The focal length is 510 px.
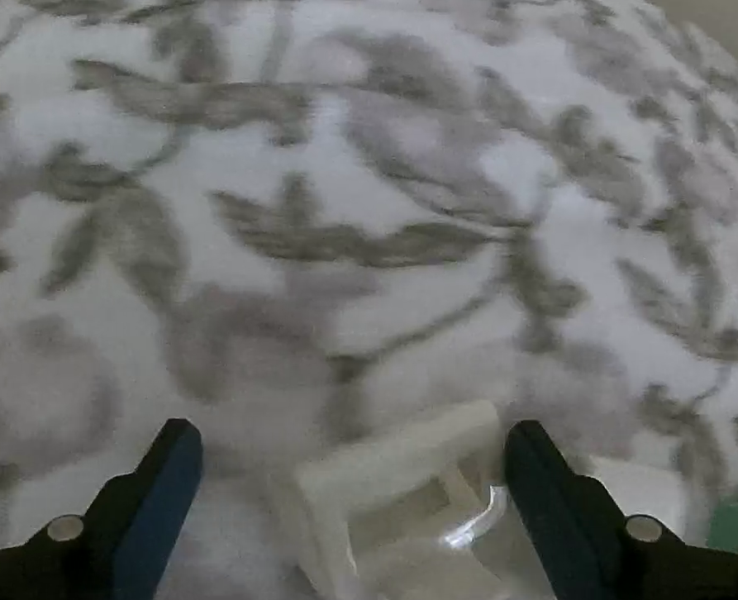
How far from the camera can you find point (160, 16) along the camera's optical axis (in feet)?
0.51

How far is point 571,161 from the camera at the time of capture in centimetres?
17.7

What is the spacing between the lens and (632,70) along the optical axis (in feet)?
0.71

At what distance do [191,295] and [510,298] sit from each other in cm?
9.4

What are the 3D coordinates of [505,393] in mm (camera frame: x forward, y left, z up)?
(145, -40, -28)

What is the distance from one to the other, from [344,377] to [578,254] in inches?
3.64

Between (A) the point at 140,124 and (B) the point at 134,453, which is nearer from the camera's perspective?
(B) the point at 134,453

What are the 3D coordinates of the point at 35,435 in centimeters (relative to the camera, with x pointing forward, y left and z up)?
(10.9, 8.7, -3.6)

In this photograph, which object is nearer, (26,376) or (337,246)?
(26,376)

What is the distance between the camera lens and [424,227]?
154 millimetres

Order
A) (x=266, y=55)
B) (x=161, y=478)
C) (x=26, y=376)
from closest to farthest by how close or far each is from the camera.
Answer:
1. (x=161, y=478)
2. (x=26, y=376)
3. (x=266, y=55)

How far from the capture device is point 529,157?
171 millimetres

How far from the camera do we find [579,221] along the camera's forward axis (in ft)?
0.56

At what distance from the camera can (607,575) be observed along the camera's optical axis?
65mm

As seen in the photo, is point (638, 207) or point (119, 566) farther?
point (638, 207)

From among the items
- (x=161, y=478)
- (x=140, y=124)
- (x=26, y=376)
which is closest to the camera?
(x=161, y=478)

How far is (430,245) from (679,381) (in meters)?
0.11

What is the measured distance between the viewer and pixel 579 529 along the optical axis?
2.98 inches

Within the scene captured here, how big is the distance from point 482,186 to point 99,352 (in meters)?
0.13

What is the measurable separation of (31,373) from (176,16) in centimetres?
13.3

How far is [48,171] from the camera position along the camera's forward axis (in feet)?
0.42

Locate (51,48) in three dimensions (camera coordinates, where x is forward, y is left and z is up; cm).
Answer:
(14.0, 11.3, 9.1)

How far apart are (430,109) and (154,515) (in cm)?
14.6
